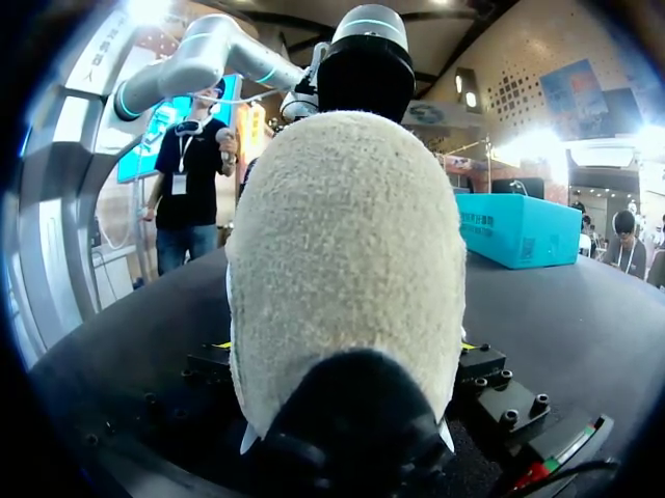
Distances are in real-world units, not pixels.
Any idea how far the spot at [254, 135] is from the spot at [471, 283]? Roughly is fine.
About 515 cm.

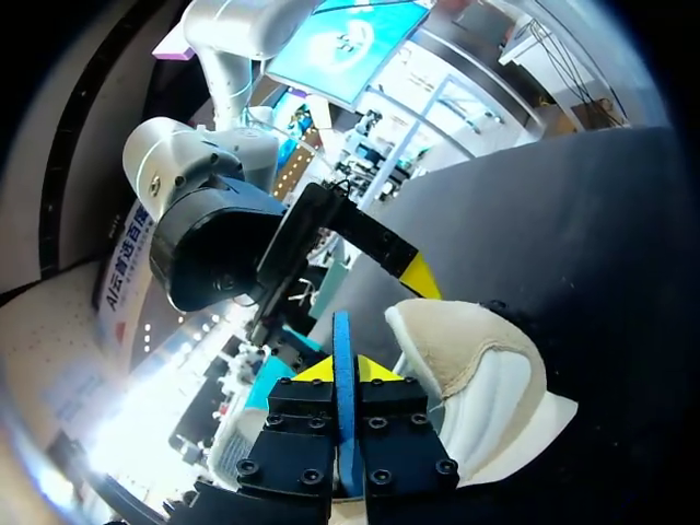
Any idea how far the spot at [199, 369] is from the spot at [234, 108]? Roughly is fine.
About 644 cm.

